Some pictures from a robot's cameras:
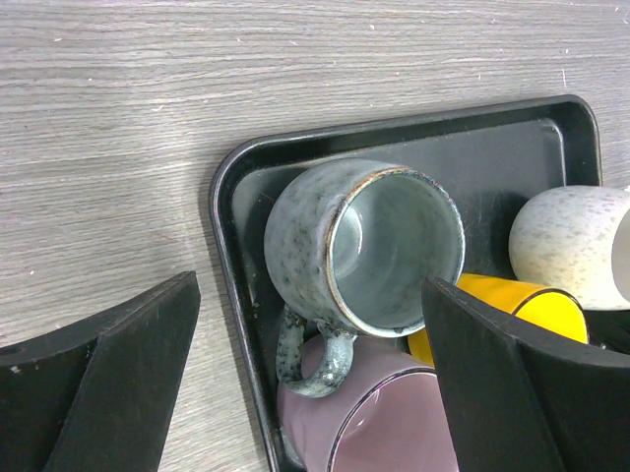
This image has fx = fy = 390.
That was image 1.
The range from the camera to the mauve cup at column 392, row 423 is 9.4 in.
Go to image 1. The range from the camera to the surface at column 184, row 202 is 8.6 in.
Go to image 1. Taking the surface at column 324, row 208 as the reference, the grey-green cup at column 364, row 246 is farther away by 3.5 in.
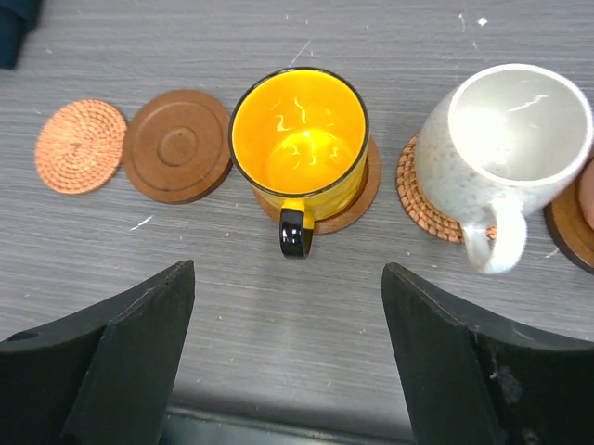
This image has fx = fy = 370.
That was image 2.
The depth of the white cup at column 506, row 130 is 9.6 in.
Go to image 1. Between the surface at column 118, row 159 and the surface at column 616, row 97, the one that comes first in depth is the surface at column 118, row 159.
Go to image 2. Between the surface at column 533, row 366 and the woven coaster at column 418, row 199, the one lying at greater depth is the woven coaster at column 418, row 199.
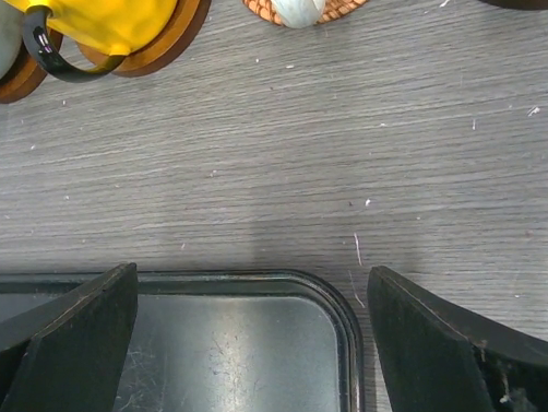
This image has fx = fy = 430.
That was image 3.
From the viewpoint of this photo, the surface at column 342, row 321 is 8.3 in away.
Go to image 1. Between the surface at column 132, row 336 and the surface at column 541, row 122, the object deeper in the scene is the surface at column 541, row 122.
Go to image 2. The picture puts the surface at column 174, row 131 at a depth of 13.3 in.
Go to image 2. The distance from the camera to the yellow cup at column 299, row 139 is 11.9 in.
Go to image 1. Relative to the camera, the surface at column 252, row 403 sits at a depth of 9.7 in.
